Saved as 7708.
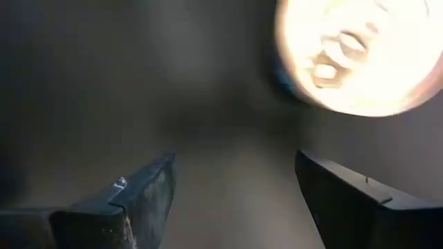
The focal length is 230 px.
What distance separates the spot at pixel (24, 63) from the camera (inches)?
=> Approx. 6.5 inches.
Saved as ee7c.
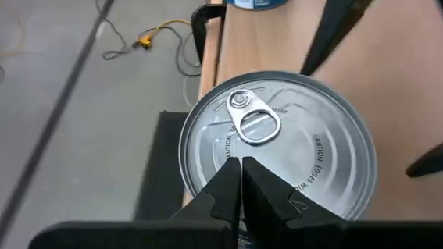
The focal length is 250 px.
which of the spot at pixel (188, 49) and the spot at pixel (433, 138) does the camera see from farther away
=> The spot at pixel (188, 49).
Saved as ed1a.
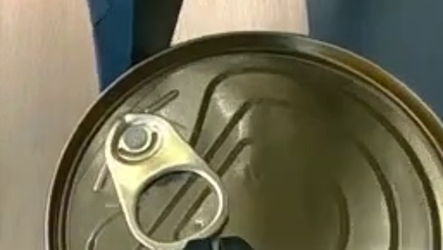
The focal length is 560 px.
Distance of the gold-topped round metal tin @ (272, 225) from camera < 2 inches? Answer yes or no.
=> No.
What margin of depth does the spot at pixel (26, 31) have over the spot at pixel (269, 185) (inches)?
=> Approx. 1.7 inches.
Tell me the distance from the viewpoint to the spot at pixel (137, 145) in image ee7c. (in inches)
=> Approx. 52.0 inches.
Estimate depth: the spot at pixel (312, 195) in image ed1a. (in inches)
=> Approx. 4.5 inches.
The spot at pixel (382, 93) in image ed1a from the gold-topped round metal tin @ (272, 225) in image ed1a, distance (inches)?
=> Approx. 1.4 inches.
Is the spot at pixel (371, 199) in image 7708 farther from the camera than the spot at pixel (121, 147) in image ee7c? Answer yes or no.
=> No.
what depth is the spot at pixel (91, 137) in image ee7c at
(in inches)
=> Approx. 54.0 inches.
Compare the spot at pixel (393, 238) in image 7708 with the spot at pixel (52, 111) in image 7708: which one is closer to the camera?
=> The spot at pixel (393, 238) in image 7708.
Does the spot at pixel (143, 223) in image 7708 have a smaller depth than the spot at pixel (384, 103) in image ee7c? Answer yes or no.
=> Yes.
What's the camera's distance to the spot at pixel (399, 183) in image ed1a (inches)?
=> Approx. 4.5 inches.
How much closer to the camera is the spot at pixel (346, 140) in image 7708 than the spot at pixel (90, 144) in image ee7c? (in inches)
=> 46.9 inches.
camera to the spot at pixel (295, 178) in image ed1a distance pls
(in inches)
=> Approx. 4.6 inches.
